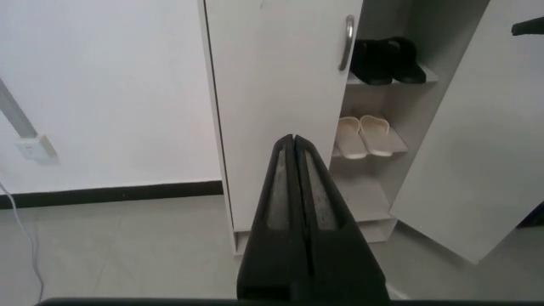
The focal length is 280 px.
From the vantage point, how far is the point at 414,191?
833 millimetres

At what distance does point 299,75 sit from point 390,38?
358mm

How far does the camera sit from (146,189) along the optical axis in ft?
3.57

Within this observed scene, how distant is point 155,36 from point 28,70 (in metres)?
0.37

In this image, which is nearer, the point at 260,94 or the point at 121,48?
the point at 260,94

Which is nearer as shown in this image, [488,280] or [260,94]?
[260,94]

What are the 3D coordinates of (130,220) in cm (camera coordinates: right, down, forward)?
(-54.2, 24.6, 105.4)

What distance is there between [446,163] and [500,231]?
0.22 meters

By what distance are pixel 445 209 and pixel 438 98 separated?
1.062ft

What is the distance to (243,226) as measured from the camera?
0.87 metres

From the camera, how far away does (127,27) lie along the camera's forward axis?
72.3cm

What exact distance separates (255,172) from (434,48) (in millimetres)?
559

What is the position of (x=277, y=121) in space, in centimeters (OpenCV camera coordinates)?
(1.3, -7.9, 63.3)

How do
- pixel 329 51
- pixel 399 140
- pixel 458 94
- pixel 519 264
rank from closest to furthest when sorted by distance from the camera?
pixel 329 51, pixel 458 94, pixel 399 140, pixel 519 264

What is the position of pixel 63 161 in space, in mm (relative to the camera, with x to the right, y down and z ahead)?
(-736, 16, 966)

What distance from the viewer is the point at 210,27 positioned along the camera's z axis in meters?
0.48

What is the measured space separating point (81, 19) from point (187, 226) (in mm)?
730

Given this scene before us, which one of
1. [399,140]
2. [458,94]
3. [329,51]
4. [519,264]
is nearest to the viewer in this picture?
[329,51]

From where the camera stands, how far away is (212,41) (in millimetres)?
493

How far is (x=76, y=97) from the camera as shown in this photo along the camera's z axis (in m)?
0.82

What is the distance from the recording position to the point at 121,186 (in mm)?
1070

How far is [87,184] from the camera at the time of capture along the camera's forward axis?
1.05 meters
